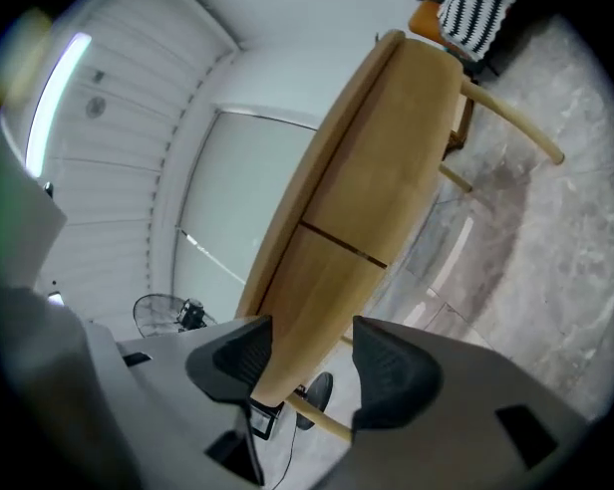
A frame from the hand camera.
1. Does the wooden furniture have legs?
Yes, it stands on light wooden legs.
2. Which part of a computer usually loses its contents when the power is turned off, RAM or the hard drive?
RAM
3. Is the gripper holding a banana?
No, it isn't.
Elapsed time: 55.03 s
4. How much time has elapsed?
The elapsed time is 55.03 seconds.
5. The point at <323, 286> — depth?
0.18 metres
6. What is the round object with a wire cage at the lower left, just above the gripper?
A fan
